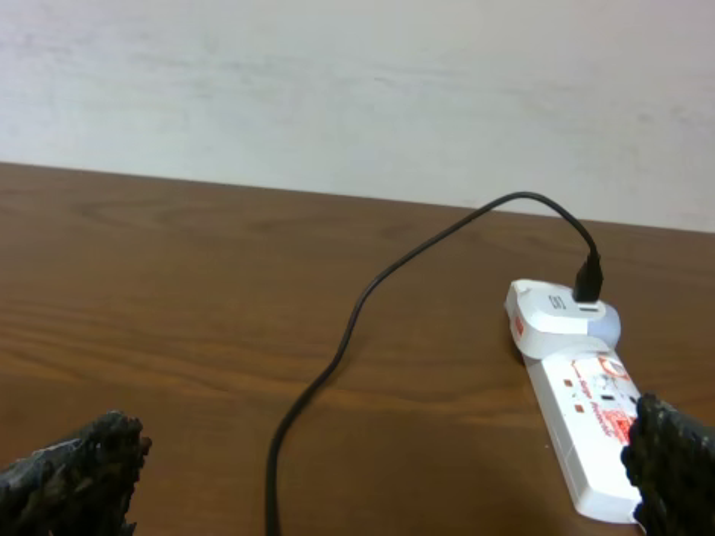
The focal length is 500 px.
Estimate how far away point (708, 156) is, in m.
0.576
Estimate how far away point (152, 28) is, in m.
0.527
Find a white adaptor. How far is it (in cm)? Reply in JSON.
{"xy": [565, 329], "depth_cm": 33.0}
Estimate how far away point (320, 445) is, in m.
0.291
